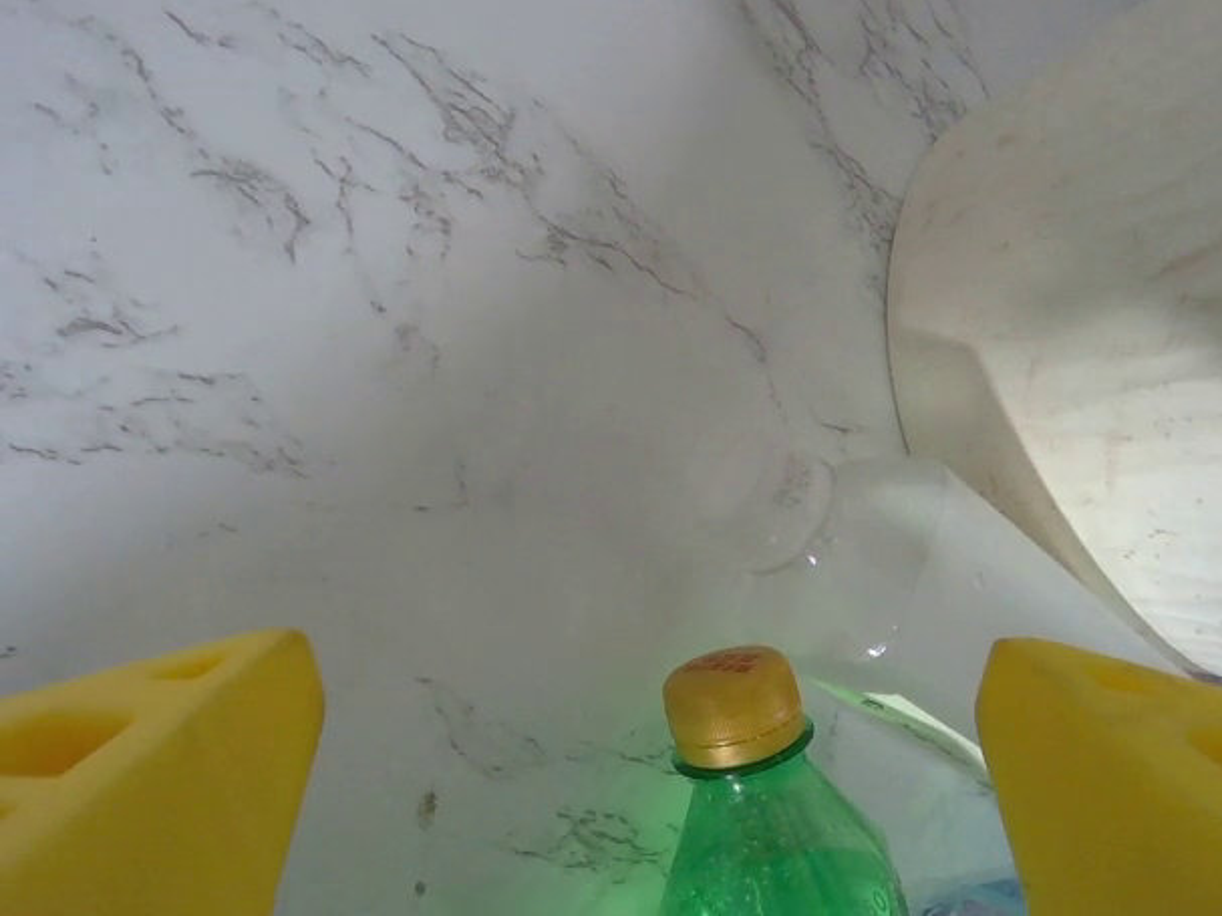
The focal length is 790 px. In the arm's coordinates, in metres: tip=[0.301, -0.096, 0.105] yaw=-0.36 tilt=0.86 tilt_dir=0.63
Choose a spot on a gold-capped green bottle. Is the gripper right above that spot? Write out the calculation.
Gold-capped green bottle: pixel (755, 826)
Going straight down, the gripper lands at: (421, 622)
Error right in the picture ≈ 0.063 m
Error up in the picture ≈ -0.042 m
Picture right, in the arm's axes = (cos(yaw), sin(yaw)) = (cos(-0.36), sin(-0.36)) = (0.936, -0.352)
Picture up, in the arm's axes = (-sin(yaw), cos(yaw)) = (0.352, 0.936)
Move = error right · picture right + error up · picture up = 0.063 · (0.936, -0.352) + (-0.042) · (0.352, 0.936) = (0.044, -0.061) m
New position = tip + move = (0.301, -0.096) + (0.044, -0.061) = (0.345, -0.157) m
Distance to move = √(0.044² + (-0.061)²) = 0.075 m
Lined up (within 0.02 m)? 0.075 ≥ 0.02, so no
